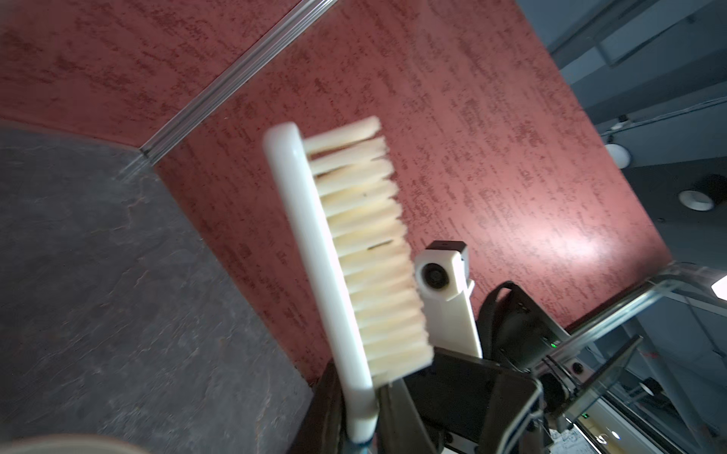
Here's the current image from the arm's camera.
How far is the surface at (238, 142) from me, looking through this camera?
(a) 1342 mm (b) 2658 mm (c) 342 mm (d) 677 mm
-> (d)
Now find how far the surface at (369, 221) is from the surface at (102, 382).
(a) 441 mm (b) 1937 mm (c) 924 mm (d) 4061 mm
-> (a)
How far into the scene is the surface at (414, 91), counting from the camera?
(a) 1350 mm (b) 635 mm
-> (b)
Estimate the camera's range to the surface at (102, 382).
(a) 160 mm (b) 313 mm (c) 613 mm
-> (b)
